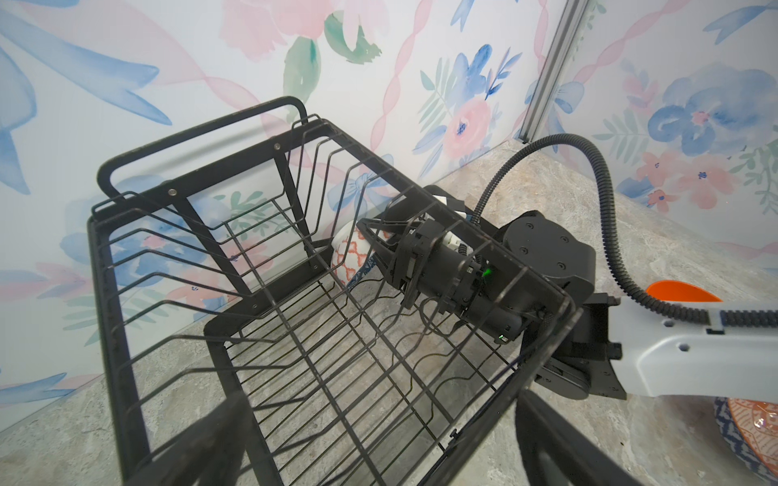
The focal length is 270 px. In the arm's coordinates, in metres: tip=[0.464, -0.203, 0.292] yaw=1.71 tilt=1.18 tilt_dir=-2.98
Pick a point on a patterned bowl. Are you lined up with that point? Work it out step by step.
Patterned bowl: at (351, 262)
Spot straight below the gripper: (393, 471)
Gap right in the image ≈ -0.041 m
Gap up in the image ≈ 0.182 m
Image right, in the arm's axes = (cos(yaw), sin(yaw)) = (cos(1.71), sin(1.71)) = (-0.139, 0.990)
Image up, in the arm's axes = (-sin(yaw), cos(yaw)) = (-0.990, -0.139)
Move = gap right × image right + gap up × image up = -0.041 × (-0.139, 0.990) + 0.182 × (-0.990, -0.139) = (-0.174, -0.066) m
Goal = tip + move = (0.464, -0.203) + (-0.174, -0.066) = (0.290, -0.269) m
Length of the move = √((-0.174)² + (-0.066)²) = 0.186 m
Lined up (within 0.02 m)? 0.186 ≥ 0.02, so no
